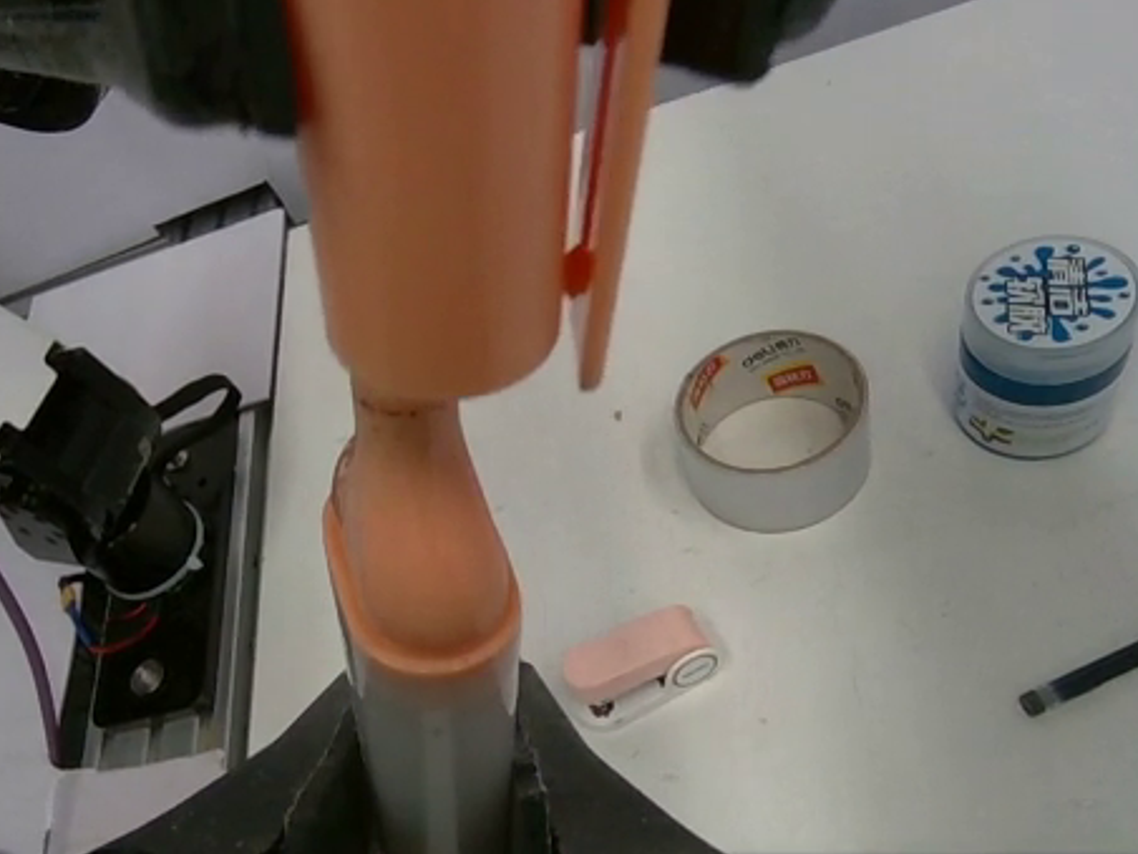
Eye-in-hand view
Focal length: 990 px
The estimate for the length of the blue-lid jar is 9.2 cm.
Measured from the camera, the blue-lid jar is 38.6 cm away.
